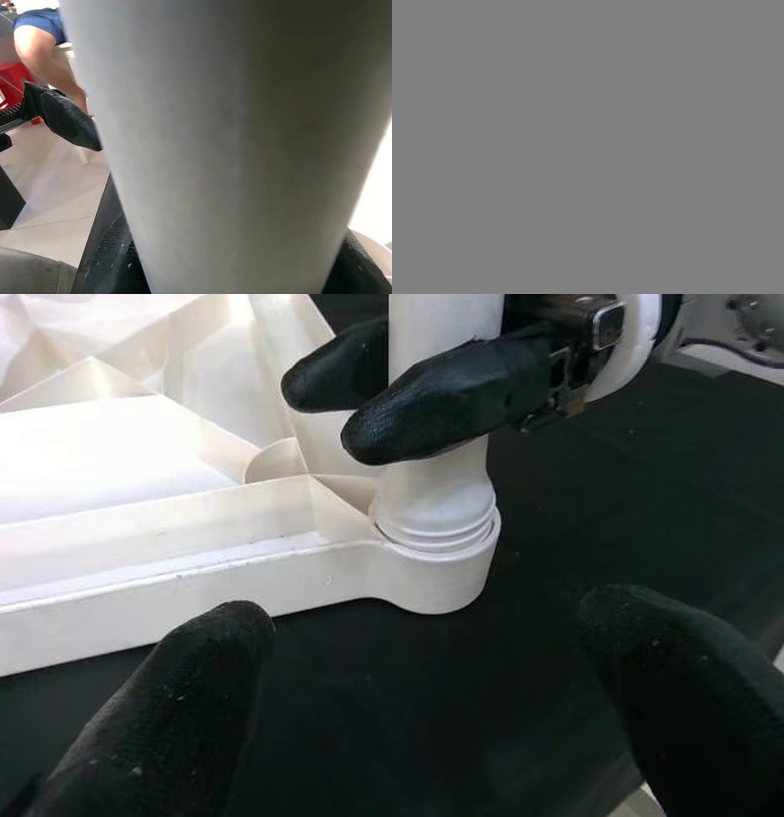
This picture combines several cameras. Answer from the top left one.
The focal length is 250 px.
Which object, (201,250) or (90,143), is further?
(90,143)

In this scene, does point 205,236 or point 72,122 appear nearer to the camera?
point 205,236

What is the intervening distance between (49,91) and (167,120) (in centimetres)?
15.6

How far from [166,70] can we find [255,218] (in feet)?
0.112

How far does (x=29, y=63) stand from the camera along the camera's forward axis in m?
0.889

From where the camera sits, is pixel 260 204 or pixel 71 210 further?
pixel 71 210

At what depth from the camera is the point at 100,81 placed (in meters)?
0.045

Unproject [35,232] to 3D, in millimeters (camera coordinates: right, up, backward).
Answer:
(-561, -306, -865)

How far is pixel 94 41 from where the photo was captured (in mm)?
42

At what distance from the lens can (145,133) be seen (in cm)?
4.6

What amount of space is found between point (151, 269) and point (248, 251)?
0.080 feet

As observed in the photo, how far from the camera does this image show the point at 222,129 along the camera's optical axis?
0.141 ft

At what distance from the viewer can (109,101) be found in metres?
0.046

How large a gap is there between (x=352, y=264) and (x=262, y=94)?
0.051m

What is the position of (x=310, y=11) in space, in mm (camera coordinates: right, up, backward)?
(17, 19, -36)

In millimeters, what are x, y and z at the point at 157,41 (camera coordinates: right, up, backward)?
(-6, 16, -38)

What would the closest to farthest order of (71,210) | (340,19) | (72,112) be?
1. (340,19)
2. (72,112)
3. (71,210)

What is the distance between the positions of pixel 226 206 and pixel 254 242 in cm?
1.2

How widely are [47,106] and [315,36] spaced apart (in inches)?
6.51

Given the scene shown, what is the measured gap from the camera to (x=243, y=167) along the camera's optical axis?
46 millimetres

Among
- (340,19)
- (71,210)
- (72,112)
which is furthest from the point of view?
(71,210)

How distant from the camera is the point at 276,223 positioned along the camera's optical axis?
0.170ft

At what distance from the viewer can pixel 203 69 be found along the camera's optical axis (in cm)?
3.9
